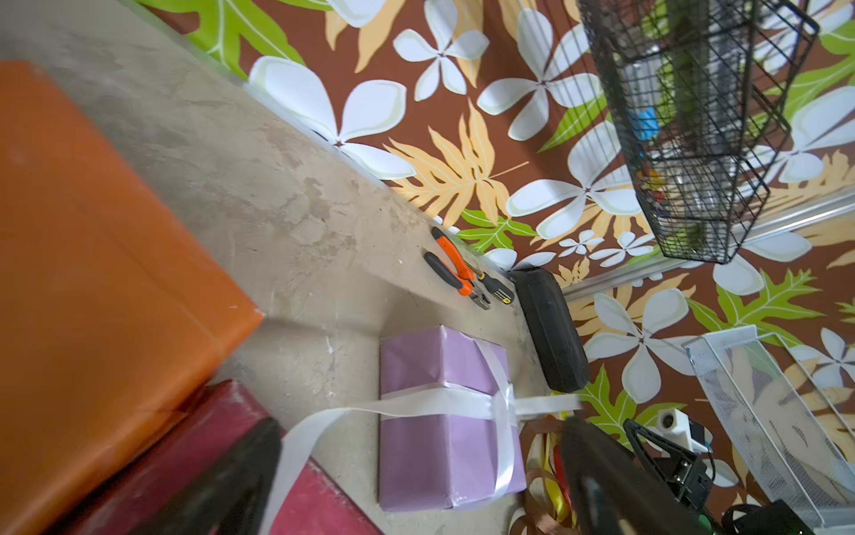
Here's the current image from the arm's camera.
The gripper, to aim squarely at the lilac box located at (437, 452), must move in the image down.
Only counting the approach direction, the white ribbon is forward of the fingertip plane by 115 mm.
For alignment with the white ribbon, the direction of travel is right.
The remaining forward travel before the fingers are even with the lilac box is 84 mm.
